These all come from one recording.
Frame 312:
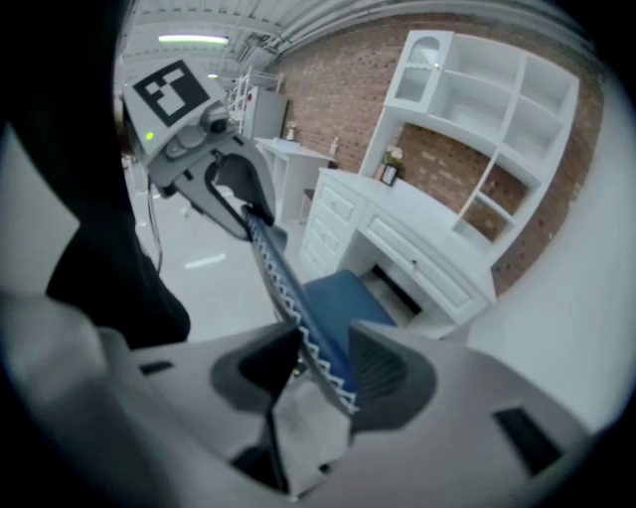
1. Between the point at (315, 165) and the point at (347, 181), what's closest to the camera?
the point at (347, 181)
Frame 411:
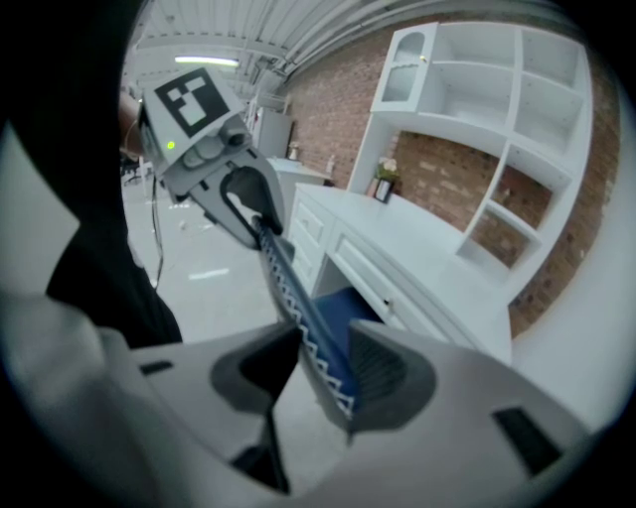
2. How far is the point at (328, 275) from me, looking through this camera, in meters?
0.70 meters
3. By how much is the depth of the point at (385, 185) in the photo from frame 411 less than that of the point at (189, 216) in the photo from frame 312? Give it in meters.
0.36 meters
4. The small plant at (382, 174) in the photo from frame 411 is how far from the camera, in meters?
0.90 meters
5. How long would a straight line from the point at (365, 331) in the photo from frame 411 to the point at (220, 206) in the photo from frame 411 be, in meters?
0.17 meters
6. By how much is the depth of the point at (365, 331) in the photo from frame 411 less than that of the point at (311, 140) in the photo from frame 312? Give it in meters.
1.68 meters
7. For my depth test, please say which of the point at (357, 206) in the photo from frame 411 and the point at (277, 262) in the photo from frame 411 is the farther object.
the point at (357, 206) in the photo from frame 411
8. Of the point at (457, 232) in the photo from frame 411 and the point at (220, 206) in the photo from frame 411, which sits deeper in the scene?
the point at (457, 232) in the photo from frame 411
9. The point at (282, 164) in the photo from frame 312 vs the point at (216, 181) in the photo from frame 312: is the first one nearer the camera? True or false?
false
